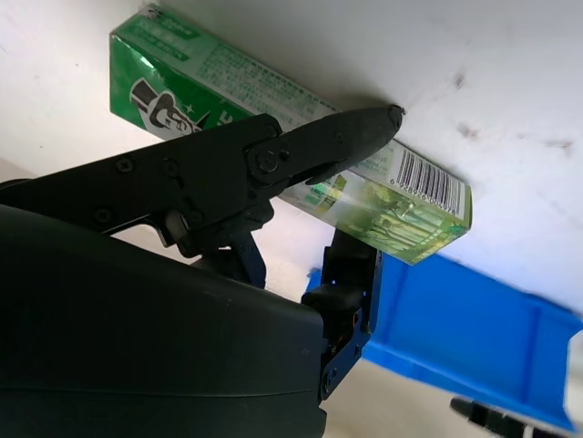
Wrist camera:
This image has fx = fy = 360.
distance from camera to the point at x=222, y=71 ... 12.2 cm
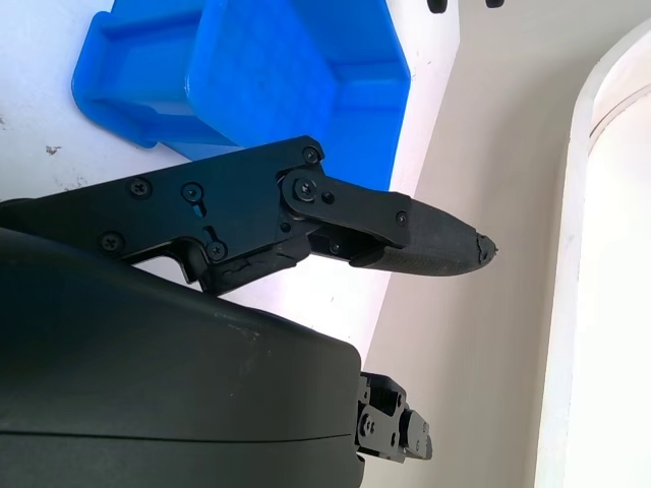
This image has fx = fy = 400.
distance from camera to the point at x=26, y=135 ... 14.8 cm
